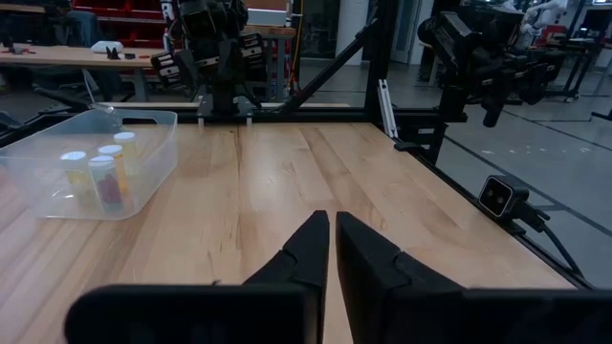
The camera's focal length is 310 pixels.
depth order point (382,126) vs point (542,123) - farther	Point (542,123)
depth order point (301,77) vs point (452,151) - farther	Point (301,77)
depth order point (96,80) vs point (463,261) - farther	Point (96,80)
